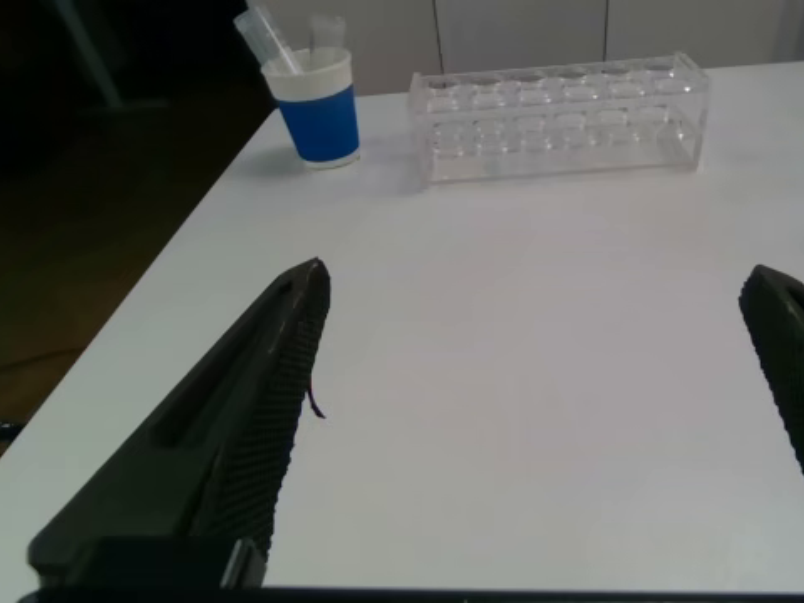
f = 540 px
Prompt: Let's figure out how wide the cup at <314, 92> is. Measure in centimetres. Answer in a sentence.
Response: The width across the cup at <314, 92> works out to 6.8 cm.

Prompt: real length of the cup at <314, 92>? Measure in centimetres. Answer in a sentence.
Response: Tip to tip, the cup at <314, 92> measures about 10.9 cm.

